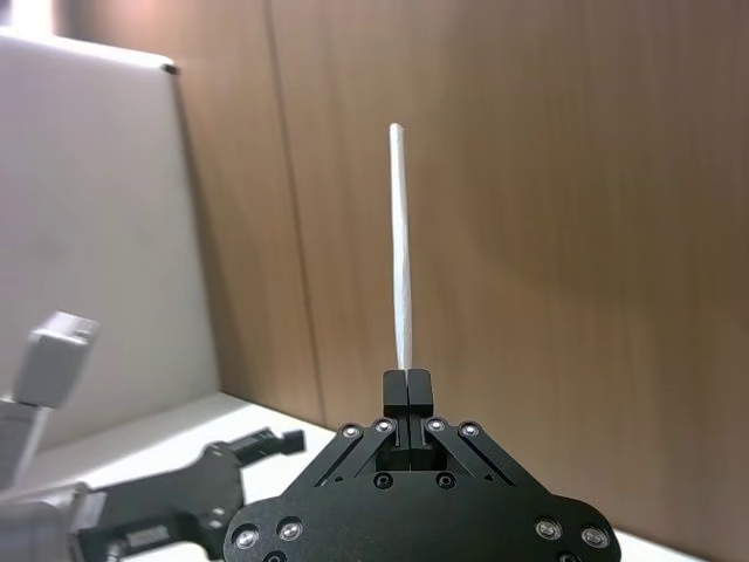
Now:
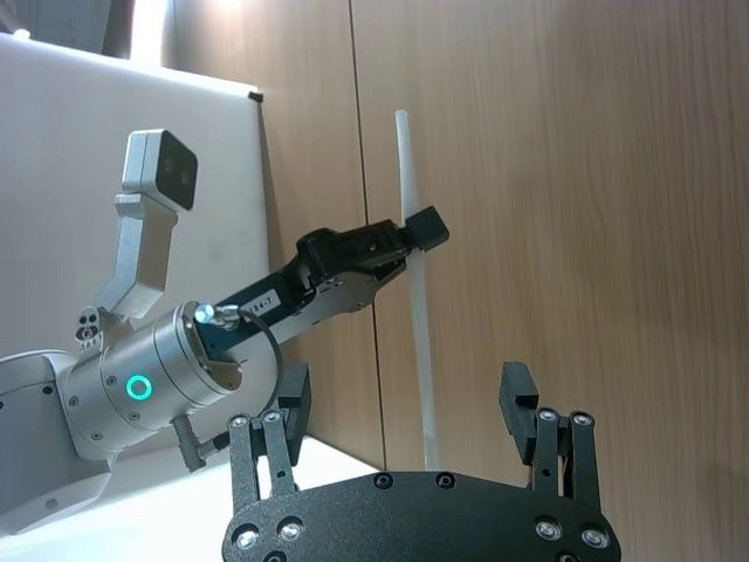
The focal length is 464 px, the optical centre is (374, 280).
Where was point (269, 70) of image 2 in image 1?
[183, 42]
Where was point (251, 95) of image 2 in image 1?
[166, 68]
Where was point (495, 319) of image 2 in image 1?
[413, 281]
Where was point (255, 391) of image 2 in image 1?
[194, 364]
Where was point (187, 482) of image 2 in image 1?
[136, 456]
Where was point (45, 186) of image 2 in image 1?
out of view
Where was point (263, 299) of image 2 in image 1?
moved
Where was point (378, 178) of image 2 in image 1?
[301, 155]
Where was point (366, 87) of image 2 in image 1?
[284, 65]
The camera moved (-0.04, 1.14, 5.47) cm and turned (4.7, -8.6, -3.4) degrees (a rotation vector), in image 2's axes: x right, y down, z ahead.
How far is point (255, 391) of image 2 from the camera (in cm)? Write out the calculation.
In image 1: (194, 364)
Lens distortion: small
With the camera's turn undone = (194, 364) rotated by (-4.7, 8.6, 3.4) degrees = (262, 391)
Shift in x = 262 - 255 = 7 px, too small to triangulate
Estimated depth: about 95.5 cm
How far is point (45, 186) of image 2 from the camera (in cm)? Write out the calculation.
In image 1: out of view, so can't triangulate
Estimated depth: about 71.7 cm
